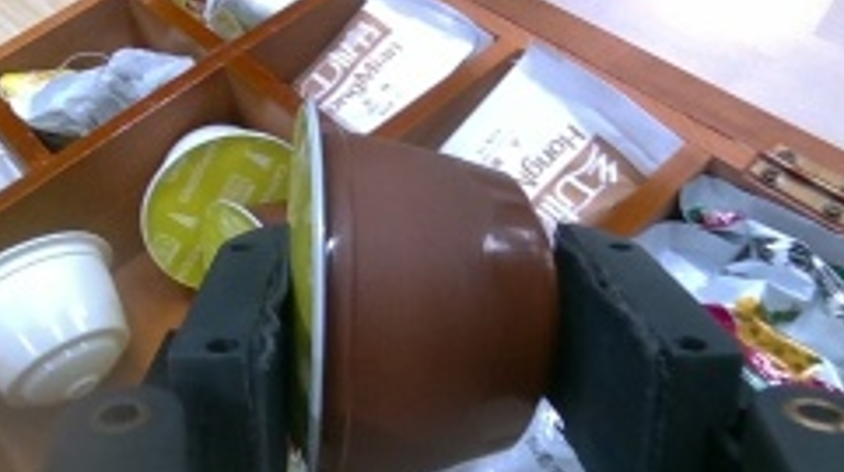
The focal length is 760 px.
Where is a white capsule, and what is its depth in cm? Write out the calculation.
Pixel: (36, 312)
Edge pixels: (10, 245), (45, 403)
Size in the image = √((45 - 10)² + (403 - 245)²) = 162 px
Physical size ≈ 4.4 cm
Distance = focal length × physical size / size in the image = 760 × 4.4 / 162 = 20.6 cm
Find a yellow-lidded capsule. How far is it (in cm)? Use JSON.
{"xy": [201, 194], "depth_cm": 22.2}
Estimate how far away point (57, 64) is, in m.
0.275
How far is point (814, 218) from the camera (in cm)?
17.8
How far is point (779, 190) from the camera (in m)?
0.183
